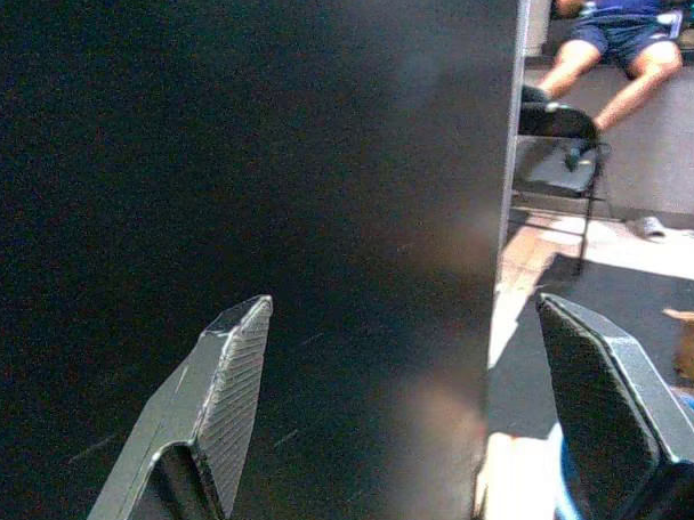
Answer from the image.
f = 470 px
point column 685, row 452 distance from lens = 7 centimeters.
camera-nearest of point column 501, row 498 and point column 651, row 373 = Point column 651, row 373.
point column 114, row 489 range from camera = 7 centimeters.
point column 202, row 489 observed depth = 7 centimeters.
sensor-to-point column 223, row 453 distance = 8 centimeters.
